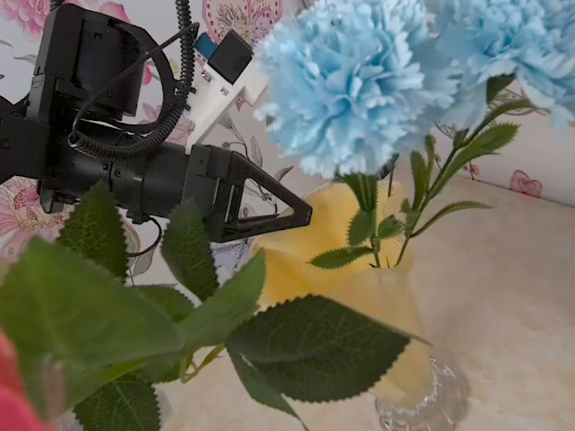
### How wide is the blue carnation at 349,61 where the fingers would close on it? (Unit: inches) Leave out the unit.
2.9

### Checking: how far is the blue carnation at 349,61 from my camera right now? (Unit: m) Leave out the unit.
0.183

